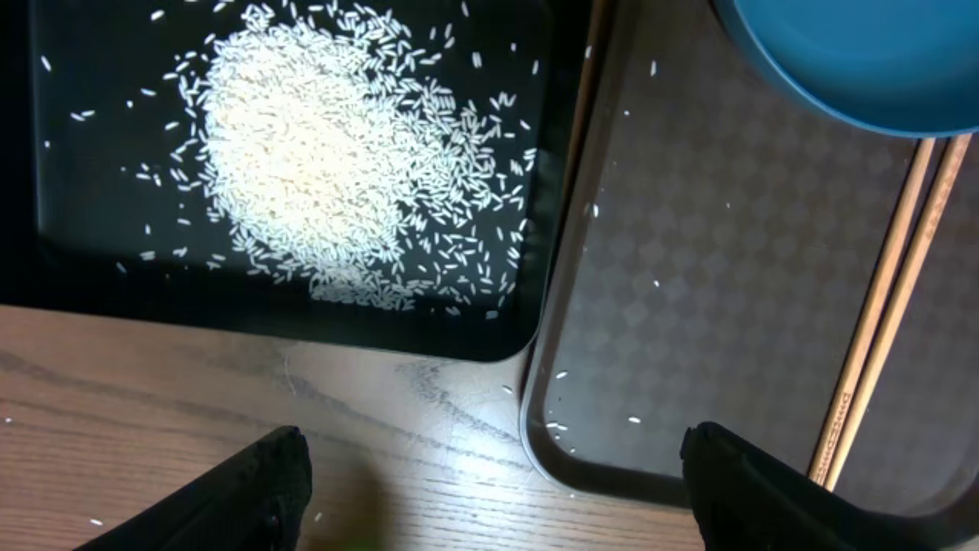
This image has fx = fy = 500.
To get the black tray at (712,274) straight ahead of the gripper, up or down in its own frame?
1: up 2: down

2: down

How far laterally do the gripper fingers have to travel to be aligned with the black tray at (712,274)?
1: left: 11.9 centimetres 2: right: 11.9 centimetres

2: right: 11.9 centimetres

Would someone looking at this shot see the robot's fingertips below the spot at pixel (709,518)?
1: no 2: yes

1: no

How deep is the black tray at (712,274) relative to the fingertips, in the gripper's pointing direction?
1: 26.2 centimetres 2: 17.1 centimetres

2: 17.1 centimetres

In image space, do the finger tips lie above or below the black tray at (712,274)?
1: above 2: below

2: below

